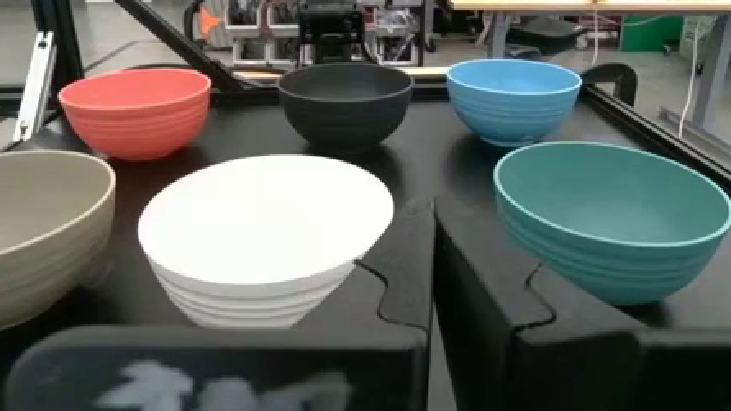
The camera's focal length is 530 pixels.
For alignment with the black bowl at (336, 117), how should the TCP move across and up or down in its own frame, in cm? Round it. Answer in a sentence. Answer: The alignment correction needed for the black bowl at (336, 117) in gripper coordinates is 5 centimetres left and 12 centimetres down.
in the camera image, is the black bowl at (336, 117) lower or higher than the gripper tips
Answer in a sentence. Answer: The black bowl at (336, 117) is higher in the camera image.
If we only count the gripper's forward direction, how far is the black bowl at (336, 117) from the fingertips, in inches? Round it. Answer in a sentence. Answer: In the gripper's forward direction, the gap from the tips to the black bowl at (336, 117) measures 16 inches.
